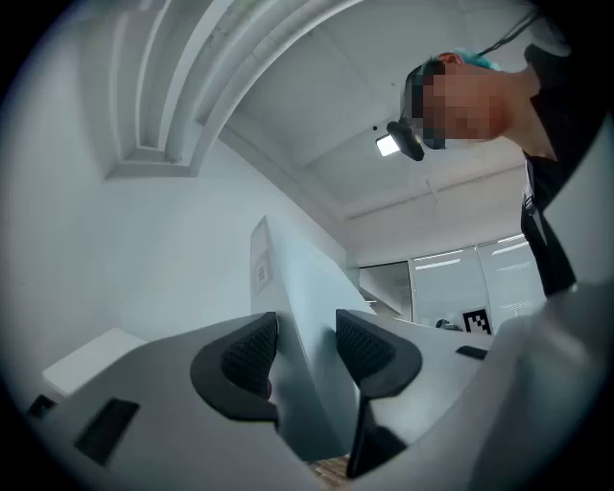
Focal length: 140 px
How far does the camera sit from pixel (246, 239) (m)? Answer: 1.04
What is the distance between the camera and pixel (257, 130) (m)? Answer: 1.37
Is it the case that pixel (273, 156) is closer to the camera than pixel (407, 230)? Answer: Yes
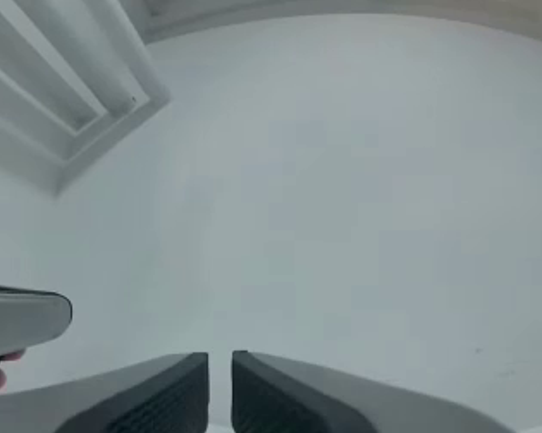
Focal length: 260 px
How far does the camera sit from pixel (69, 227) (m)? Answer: 0.79
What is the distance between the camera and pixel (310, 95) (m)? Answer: 0.85
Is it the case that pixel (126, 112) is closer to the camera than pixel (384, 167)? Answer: No
